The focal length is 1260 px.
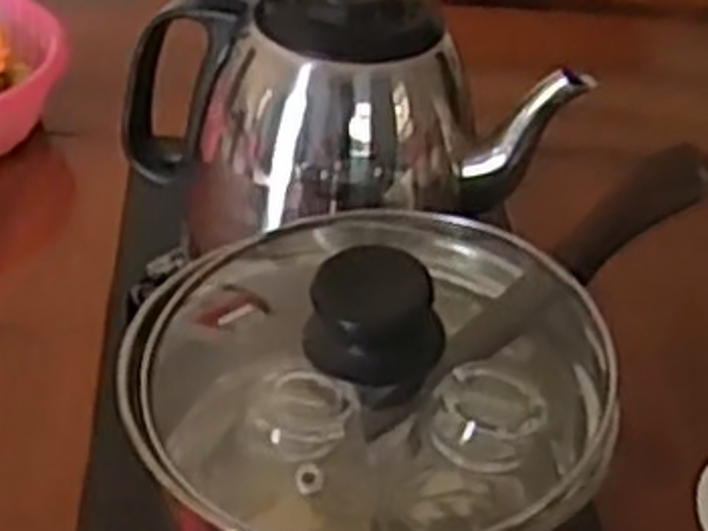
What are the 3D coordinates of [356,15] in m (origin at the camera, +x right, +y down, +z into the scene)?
(0.001, -0.102, 0.514)

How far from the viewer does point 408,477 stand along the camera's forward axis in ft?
1.420

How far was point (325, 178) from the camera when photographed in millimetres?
530

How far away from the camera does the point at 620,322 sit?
23.92 inches

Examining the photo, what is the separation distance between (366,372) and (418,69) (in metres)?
0.169

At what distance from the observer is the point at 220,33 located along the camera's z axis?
0.541 metres

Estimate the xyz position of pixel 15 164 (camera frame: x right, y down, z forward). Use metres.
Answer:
(-0.182, -0.054, 0.669)

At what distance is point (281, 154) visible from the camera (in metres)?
0.535

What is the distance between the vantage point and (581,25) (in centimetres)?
142.0

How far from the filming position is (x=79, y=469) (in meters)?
0.492

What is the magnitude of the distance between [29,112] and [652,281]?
335 millimetres

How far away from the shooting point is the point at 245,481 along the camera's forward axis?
428 mm

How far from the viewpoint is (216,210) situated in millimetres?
551

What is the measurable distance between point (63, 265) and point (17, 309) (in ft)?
0.123

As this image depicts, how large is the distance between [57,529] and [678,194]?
0.262 m

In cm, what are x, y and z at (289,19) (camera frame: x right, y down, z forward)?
(-2.7, -10.2, 52.2)

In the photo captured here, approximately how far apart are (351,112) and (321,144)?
0.019m
